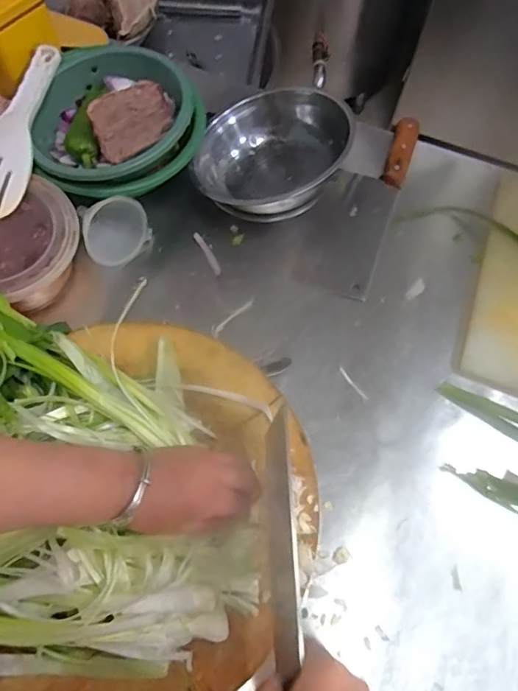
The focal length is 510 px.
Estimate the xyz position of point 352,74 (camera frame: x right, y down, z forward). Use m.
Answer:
(0.294, -0.853, 1.610)

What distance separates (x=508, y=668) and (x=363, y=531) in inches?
7.02

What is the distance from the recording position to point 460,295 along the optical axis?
0.643m

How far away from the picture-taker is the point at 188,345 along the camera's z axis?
0.542m

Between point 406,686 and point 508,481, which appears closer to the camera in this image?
point 406,686

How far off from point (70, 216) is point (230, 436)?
0.308 metres

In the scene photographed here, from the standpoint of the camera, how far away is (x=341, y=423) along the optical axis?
22.57 inches

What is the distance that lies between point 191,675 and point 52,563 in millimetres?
149

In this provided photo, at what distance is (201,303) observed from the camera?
25.09 inches

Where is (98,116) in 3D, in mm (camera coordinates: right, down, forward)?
(-181, -259, 576)

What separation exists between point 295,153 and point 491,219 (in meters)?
0.278

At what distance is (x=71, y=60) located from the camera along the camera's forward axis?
0.666 m

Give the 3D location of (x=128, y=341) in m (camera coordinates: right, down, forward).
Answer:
(-0.137, -0.004, 0.535)

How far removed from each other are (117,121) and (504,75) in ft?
5.325

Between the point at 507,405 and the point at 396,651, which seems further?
the point at 507,405

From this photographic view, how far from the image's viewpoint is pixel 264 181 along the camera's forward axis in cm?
68.7

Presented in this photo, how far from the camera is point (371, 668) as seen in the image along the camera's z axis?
47.6 centimetres

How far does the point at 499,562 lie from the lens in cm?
52.3

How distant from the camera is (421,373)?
1.959ft

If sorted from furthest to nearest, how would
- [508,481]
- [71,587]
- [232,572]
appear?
[508,481], [232,572], [71,587]

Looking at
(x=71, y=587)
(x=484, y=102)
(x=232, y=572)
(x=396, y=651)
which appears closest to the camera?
(x=71, y=587)

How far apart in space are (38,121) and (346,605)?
2.144 ft
